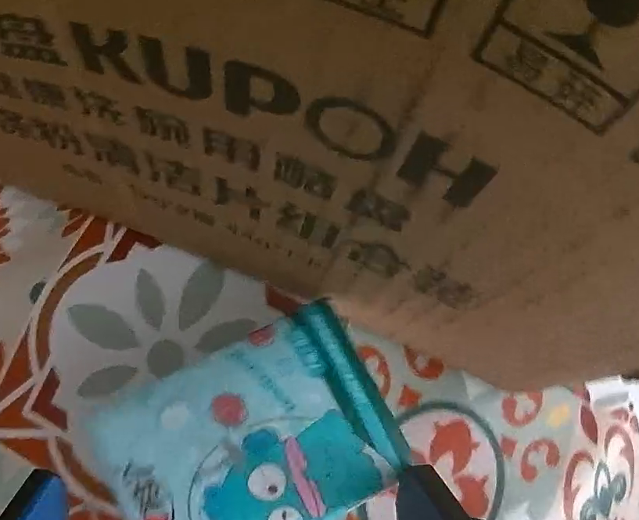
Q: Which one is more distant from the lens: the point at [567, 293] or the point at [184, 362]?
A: The point at [184, 362] is further away.
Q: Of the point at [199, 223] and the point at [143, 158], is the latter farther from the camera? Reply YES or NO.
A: NO
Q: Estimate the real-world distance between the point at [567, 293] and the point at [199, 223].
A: Around 8.6 cm, point to point.
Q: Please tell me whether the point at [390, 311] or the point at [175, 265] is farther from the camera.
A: That's the point at [175, 265].
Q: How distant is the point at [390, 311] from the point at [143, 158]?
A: Roughly 7.0 cm.
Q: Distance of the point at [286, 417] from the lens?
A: Around 10.9 cm.
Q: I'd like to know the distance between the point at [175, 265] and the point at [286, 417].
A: Looks like 6.4 cm.
